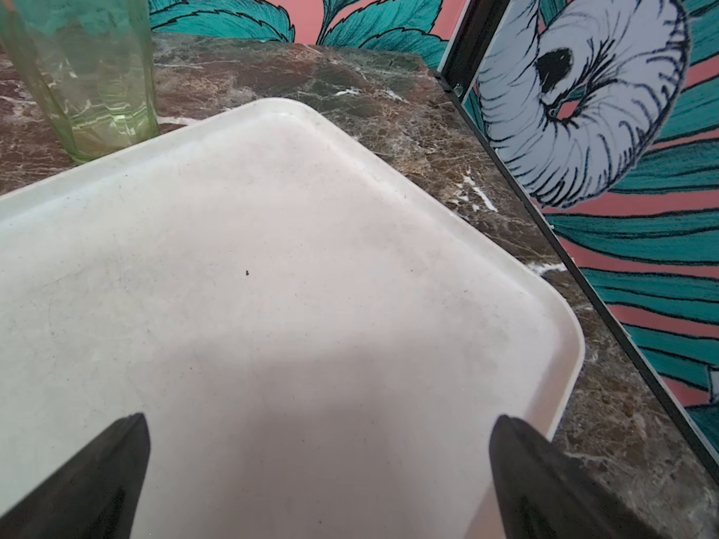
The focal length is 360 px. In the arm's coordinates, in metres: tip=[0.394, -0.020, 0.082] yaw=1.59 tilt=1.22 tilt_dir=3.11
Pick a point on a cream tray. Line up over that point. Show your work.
Cream tray: at (199, 291)
Going straight down, the gripper lands at: (289, 490)
Error right in the image ≈ -0.053 m
Error up in the image ≈ 0.084 m
Image right, in the arm's axes = (cos(yaw), sin(yaw)) = (cos(1.59), sin(1.59)) = (-0.019, 1.000)
Image up, in the arm's axes = (-sin(yaw), cos(yaw)) = (-1.000, -0.019)
Move = error right × image right + error up × image up = -0.053 × (-0.019, 1.000) + 0.084 × (-1.000, -0.019) = (-0.083, -0.055) m
Goal = tip + move = (0.394, -0.020) + (-0.083, -0.055) = (0.311, -0.075) m
Distance to move = √((-0.083)² + (-0.055)²) = 0.100 m
Lined up before the move (within 0.02 m)? 0.100 ≥ 0.02, so no
